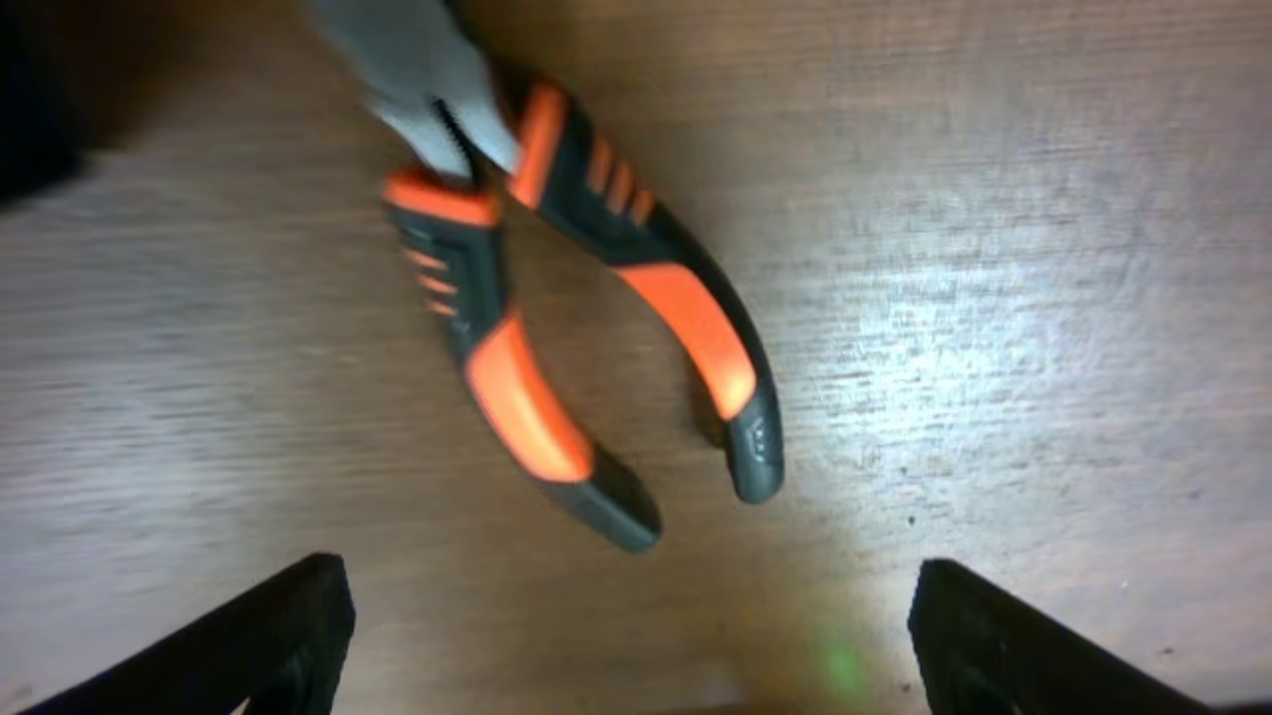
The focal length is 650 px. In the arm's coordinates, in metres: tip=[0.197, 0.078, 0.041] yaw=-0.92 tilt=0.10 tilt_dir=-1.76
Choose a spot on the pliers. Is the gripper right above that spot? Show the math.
Pliers: at (474, 108)
Spot straight below the gripper: (614, 395)
Gap right in the image: about -0.021 m
Gap up in the image: about 0.061 m
Image right, in the arm's axes = (cos(yaw), sin(yaw)) = (cos(-0.92), sin(-0.92)) = (0.606, -0.796)
Image up, in the arm's axes = (-sin(yaw), cos(yaw)) = (0.796, 0.606)
Move = gap right * image right + gap up * image up = -0.021 * (0.606, -0.796) + 0.061 * (0.796, 0.606) = (0.036, 0.054) m
New position = tip + move = (0.197, 0.078) + (0.036, 0.054) = (0.233, 0.132) m
Length of the move = sqrt(0.036^2 + 0.054^2) = 0.065 m
Lined up (within 0.02 m)? 0.065 >= 0.02, so no
